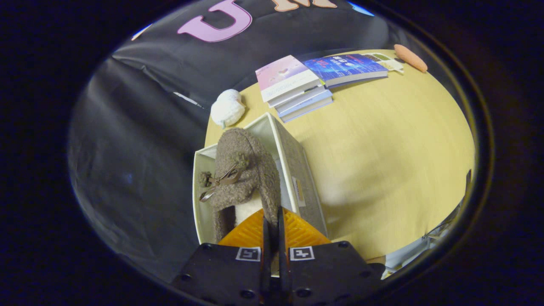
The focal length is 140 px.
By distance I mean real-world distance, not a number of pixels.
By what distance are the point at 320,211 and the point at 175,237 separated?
0.56 metres

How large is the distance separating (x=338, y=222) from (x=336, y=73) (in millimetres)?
431

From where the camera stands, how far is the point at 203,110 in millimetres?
704

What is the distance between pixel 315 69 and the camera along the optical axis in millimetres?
329

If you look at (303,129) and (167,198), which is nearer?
(303,129)

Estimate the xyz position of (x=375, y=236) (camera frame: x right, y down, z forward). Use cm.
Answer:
(20.5, 18.5, 18.5)

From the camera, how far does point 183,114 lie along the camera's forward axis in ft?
1.88

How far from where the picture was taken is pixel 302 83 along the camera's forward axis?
0.29 metres

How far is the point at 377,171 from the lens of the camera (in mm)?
237

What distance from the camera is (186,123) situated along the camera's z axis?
1.931 feet

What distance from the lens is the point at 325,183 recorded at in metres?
0.29

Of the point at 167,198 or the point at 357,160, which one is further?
the point at 167,198

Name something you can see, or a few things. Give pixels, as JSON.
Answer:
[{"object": "fuzzy brown shoe", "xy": [242, 174]}, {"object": "open box", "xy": [293, 165]}]

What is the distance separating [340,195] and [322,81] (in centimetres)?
32.5

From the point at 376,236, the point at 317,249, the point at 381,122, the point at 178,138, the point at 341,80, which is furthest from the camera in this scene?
the point at 178,138

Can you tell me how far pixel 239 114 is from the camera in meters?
0.47

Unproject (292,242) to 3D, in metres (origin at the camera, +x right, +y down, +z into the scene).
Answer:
(0.012, 0.068, 0.082)

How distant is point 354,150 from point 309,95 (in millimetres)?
200
